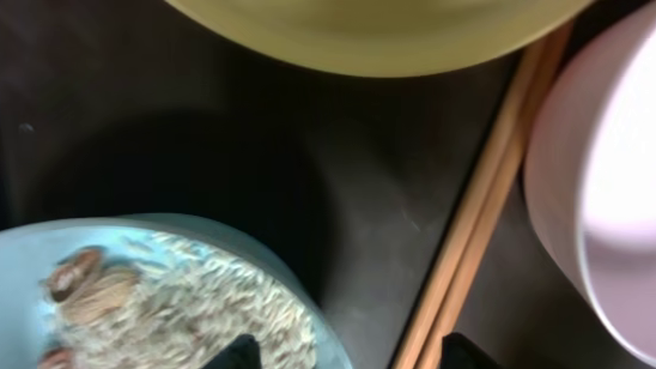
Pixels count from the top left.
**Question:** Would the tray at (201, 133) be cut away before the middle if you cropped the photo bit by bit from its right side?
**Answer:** no

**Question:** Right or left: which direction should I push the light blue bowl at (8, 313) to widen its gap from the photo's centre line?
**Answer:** left

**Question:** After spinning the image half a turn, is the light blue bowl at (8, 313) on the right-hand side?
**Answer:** yes

